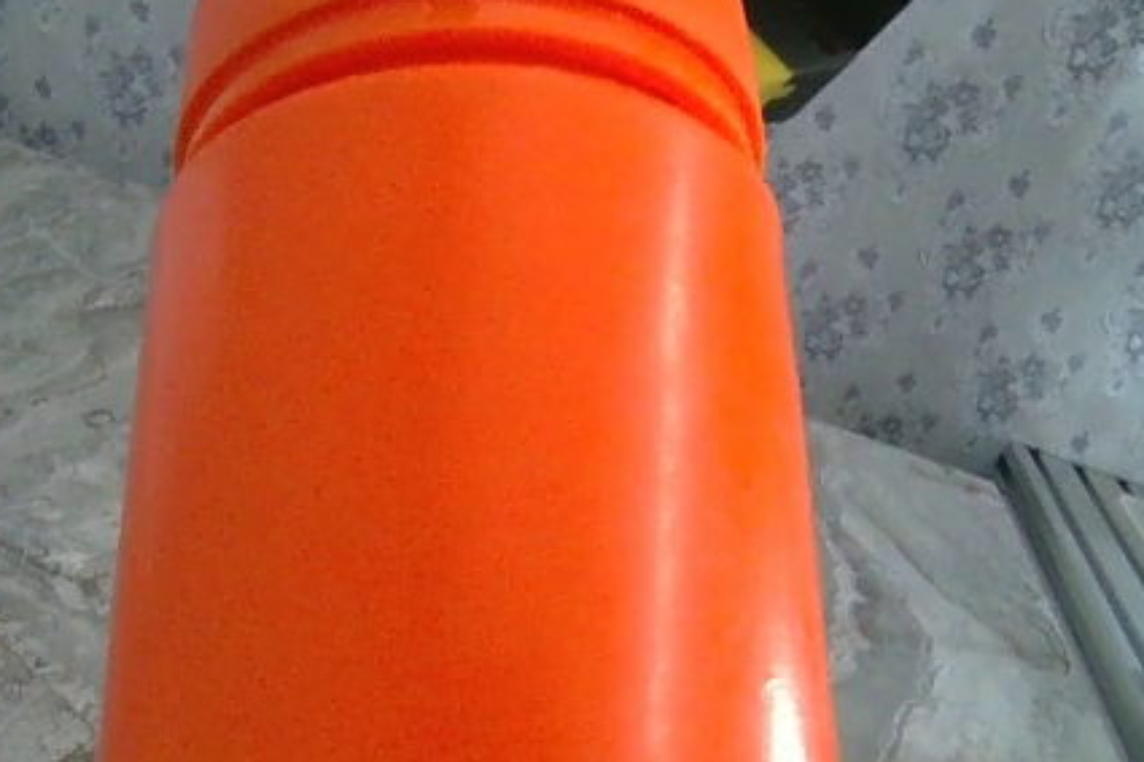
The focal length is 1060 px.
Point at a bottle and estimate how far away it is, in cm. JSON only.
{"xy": [467, 534], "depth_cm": 5.9}
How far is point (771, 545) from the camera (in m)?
0.068
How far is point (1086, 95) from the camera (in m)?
0.564
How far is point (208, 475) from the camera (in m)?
0.064
